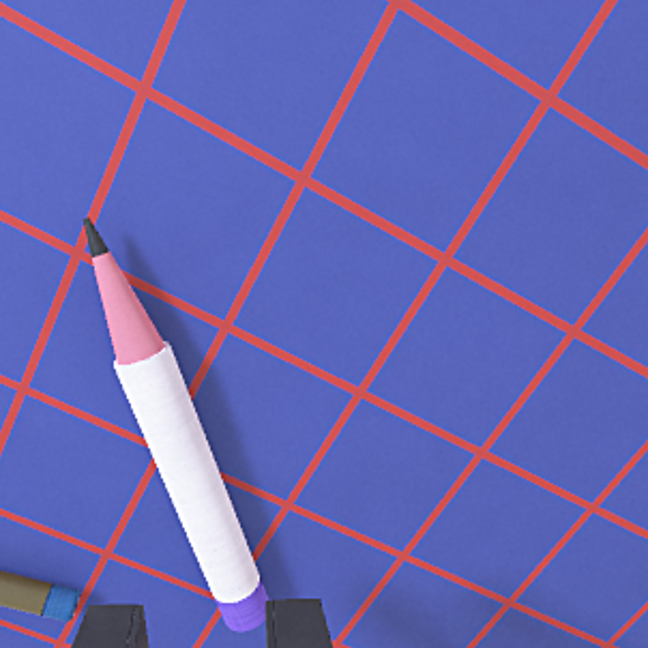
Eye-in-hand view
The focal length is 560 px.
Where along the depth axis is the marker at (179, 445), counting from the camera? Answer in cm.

14 cm.

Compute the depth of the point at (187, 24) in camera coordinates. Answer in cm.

13 cm.

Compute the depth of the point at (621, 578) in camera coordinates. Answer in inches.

8 in.

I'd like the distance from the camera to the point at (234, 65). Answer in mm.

136 mm.

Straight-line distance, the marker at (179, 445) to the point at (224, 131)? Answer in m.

0.08 m.

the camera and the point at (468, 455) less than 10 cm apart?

No.

